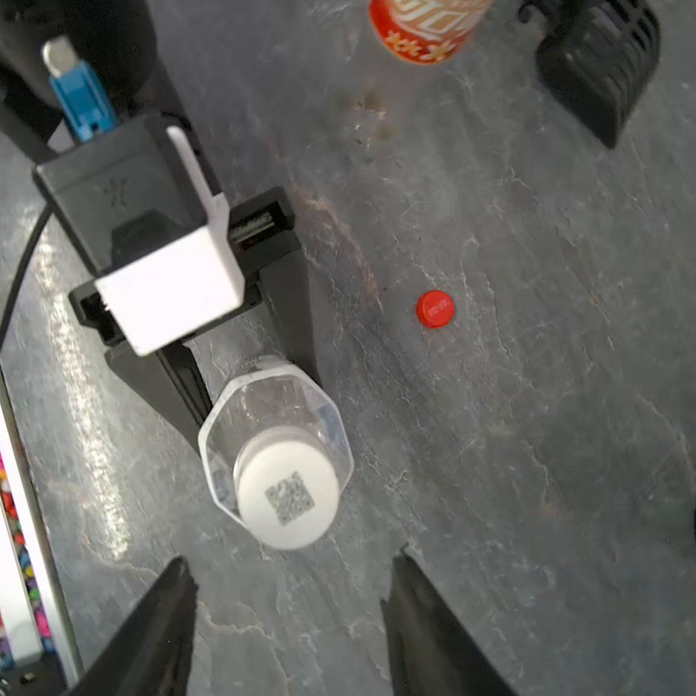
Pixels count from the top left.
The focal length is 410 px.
Query: If the arm slides the small round white plastic cap located at (283, 472) to the left in the image, does that move it away from or toward the red cap located at (436, 306)?
Result: away from
Query: If I nudge the red cap located at (436, 306) horizontally to decrease its separation from the gripper, does it move left or right?
Result: left
Query: If you slide a sheet of paper up over the printed photo from its bottom edge, which of the small round white plastic cap located at (283, 472) or the red cap located at (436, 306) gets hidden first?
Result: the small round white plastic cap
Query: With y measured downward from the top of the image, whose center has the higher y number, the small round white plastic cap located at (283, 472) or the red cap located at (436, 306)?
Result: the small round white plastic cap
Query: With one ping from a sonar on the camera, would it pick up the echo off the red cap located at (436, 306) before the one off the small round white plastic cap located at (283, 472)?
Result: no
